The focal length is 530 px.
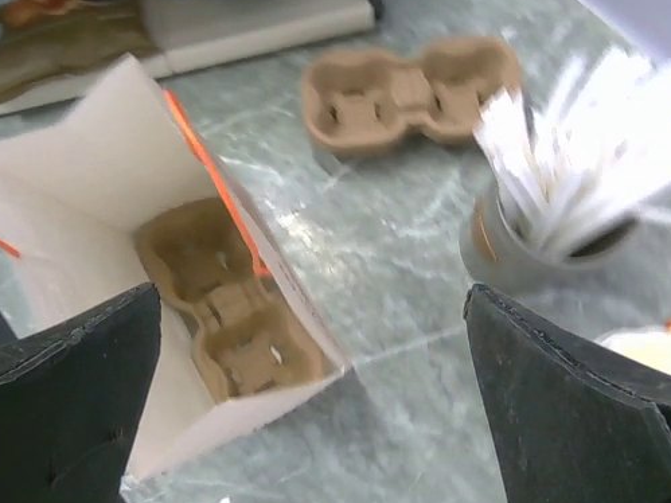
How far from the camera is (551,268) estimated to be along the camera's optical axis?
0.38 m

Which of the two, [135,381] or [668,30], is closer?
[135,381]

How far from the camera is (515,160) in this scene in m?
0.33

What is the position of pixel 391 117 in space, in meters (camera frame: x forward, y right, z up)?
(0.520, 0.056, 0.133)

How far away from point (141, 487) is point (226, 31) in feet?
1.54

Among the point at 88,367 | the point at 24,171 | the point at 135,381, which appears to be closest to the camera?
the point at 88,367

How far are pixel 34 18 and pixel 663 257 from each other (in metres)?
0.69

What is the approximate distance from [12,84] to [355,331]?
1.448ft

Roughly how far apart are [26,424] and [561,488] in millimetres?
88

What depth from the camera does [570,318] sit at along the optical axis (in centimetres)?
51.3

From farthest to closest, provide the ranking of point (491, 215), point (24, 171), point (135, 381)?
point (491, 215) > point (24, 171) > point (135, 381)

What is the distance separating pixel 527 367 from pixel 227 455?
45.6 cm

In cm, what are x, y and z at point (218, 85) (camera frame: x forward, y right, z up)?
(58.8, -13.2, 18.8)

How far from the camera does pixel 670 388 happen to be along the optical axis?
76mm

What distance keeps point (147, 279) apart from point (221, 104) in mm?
225

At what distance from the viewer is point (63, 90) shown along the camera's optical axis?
0.57 metres

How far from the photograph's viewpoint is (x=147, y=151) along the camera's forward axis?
0.38 metres

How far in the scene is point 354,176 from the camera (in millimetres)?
556

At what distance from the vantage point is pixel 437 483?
1.604ft

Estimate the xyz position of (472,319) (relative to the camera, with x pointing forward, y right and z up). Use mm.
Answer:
(145, 37, -18)

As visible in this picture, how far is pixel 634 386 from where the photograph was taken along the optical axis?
3.01 inches

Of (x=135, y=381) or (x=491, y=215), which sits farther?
(x=491, y=215)

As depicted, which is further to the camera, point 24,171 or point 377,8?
point 377,8
